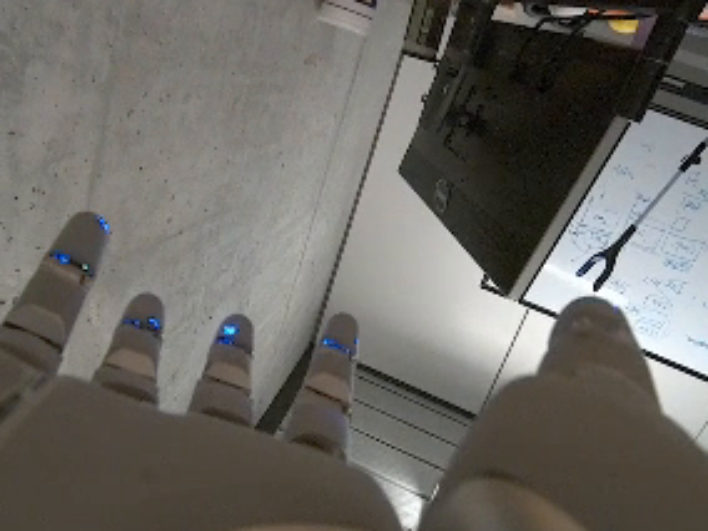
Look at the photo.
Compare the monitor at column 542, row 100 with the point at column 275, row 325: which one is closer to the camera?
The monitor at column 542, row 100
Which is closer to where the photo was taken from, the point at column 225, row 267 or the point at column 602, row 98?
The point at column 602, row 98
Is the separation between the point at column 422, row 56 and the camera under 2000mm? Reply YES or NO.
YES
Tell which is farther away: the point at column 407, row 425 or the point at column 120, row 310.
The point at column 407, row 425
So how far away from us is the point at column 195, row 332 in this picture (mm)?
Roughly 1072mm
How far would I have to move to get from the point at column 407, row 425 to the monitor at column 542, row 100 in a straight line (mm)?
Roughly 1751mm
